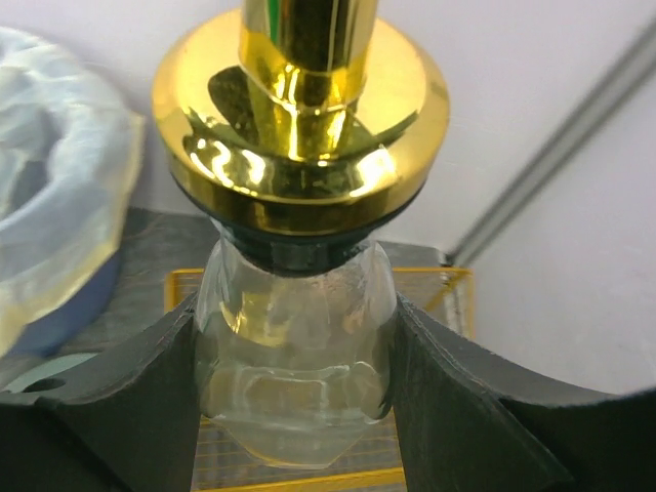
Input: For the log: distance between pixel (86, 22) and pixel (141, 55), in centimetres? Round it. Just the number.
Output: 6
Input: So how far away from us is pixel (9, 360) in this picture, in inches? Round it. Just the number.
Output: 19
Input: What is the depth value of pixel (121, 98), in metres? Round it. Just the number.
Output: 0.39
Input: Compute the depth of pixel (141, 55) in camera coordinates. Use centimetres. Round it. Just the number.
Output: 44
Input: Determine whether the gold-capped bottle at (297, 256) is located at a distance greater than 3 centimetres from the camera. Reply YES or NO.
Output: YES
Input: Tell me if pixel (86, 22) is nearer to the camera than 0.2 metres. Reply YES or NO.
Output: NO
